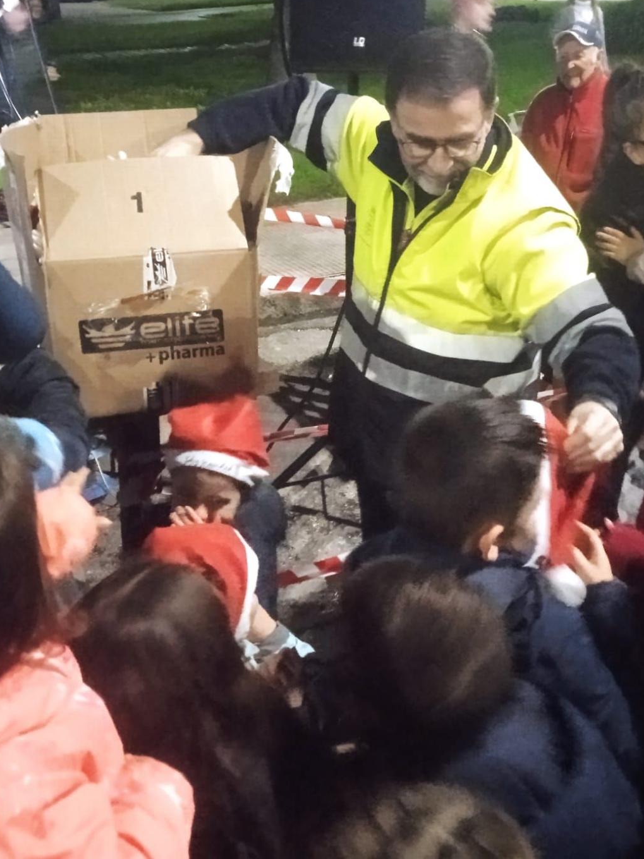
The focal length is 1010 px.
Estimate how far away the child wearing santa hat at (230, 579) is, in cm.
205.1
